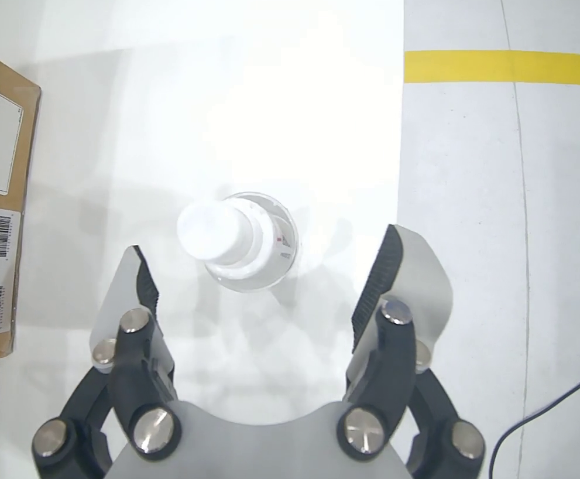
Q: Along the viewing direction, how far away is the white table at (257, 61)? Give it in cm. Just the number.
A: 20.9
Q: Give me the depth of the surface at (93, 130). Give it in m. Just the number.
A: 0.217
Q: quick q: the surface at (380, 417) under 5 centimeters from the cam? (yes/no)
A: no
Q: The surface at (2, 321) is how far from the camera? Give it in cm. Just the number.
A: 21.0
